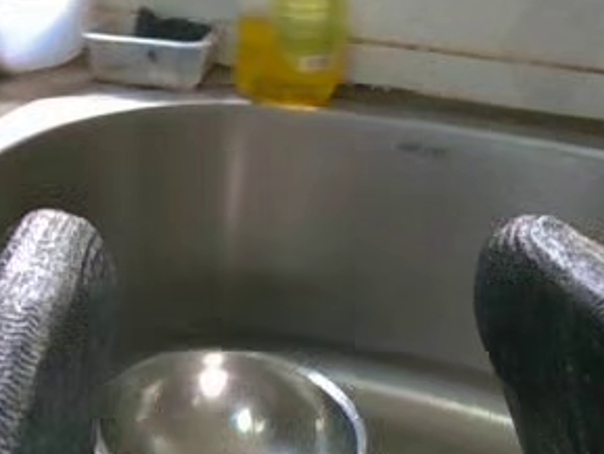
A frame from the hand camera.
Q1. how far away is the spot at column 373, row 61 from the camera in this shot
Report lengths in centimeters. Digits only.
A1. 60.1

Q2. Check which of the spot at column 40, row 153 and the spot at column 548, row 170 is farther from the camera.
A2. spot at column 548, row 170

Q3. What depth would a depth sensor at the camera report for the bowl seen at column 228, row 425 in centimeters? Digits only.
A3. 50.5

